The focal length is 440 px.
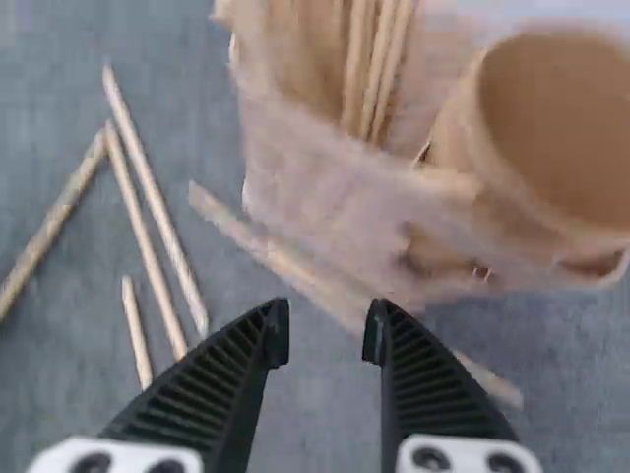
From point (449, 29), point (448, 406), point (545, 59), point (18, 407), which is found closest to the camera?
point (448, 406)

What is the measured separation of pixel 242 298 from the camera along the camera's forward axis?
273mm

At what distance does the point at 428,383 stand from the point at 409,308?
0.201 metres

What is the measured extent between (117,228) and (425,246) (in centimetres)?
18.4

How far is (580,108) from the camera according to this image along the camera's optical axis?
0.156 m

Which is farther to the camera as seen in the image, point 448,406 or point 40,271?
point 40,271

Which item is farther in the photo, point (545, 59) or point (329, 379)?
point (329, 379)

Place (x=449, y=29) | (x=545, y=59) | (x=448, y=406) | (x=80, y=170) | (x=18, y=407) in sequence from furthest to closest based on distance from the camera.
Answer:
(x=80, y=170)
(x=18, y=407)
(x=449, y=29)
(x=545, y=59)
(x=448, y=406)

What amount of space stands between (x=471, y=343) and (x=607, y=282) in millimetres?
166

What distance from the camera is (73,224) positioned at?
0.869ft

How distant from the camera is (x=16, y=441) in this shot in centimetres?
23.6

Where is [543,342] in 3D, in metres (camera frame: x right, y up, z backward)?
(0.149, -0.072, -0.304)

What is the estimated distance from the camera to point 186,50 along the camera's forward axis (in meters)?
0.305

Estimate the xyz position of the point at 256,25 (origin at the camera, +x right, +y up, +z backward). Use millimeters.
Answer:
(-21, 66, -138)

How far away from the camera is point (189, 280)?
0.268 metres

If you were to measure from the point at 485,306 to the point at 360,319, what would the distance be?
0.088 m

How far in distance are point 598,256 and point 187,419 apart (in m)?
0.126

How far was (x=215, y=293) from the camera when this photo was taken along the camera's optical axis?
27.1 centimetres

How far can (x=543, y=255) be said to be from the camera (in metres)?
0.141

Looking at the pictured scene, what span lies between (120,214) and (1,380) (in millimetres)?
110

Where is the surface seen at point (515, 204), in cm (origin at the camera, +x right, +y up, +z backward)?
(5.3, 0.9, -12.5)

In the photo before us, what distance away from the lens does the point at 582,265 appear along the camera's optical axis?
0.463 ft
